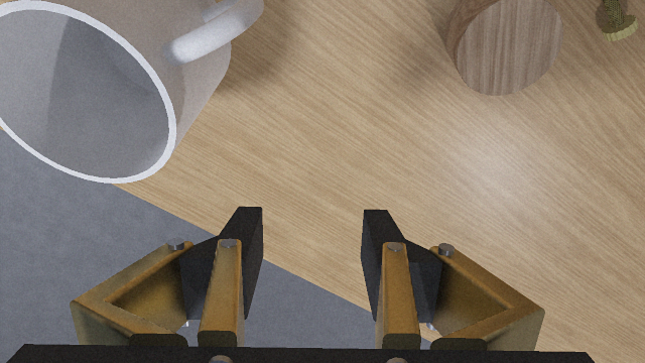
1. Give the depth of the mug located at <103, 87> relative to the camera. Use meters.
I'd estimate 0.214 meters.
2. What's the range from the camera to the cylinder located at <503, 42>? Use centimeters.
Close to 17.8 centimeters.
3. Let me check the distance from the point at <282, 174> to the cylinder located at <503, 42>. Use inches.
approx 6.5 inches
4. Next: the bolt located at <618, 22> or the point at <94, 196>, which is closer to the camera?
The bolt located at <618, 22>, it seems.
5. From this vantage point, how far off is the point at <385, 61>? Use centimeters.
22.0 centimeters, roughly.
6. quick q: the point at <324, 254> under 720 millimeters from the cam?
Yes.
